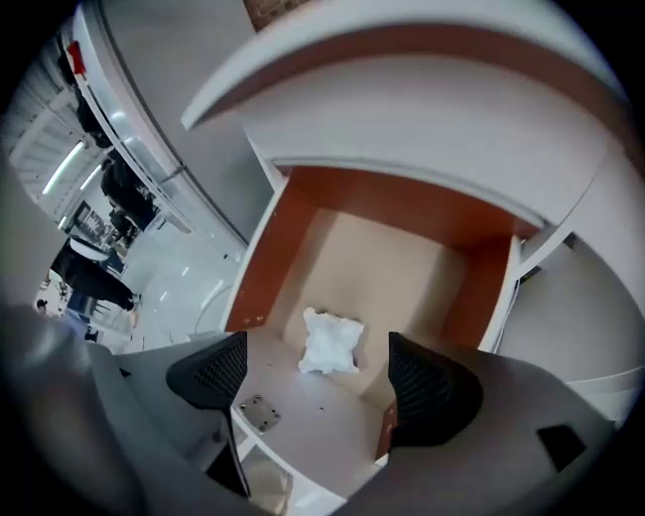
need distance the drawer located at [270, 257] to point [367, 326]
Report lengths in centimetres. 19.1 cm
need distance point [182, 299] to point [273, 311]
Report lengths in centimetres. 60.3 cm
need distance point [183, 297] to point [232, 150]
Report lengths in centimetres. 65.9 cm
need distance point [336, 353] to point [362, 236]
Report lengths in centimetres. 19.2 cm
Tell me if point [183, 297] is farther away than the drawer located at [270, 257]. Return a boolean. true
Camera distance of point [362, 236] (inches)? 9.6 in
